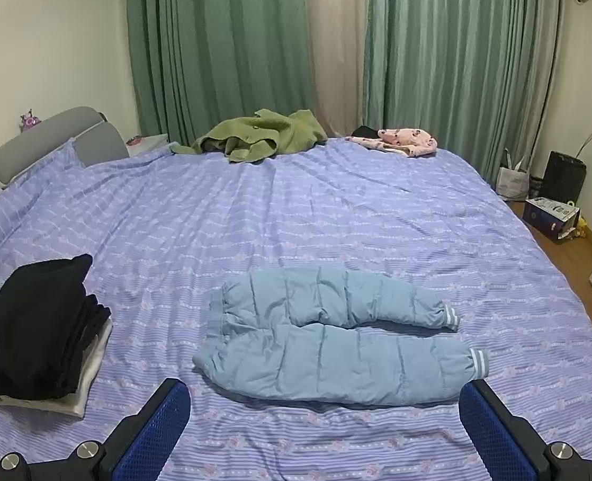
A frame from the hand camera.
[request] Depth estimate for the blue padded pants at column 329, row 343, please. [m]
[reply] 0.54 metres.
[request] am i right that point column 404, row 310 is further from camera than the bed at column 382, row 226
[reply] No.
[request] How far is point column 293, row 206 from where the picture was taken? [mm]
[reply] 993 millimetres.
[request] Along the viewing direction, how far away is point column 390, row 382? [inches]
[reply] 19 inches.
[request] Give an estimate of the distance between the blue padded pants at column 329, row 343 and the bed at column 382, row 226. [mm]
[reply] 458 millimetres.
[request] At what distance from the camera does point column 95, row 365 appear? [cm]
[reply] 55 centimetres.
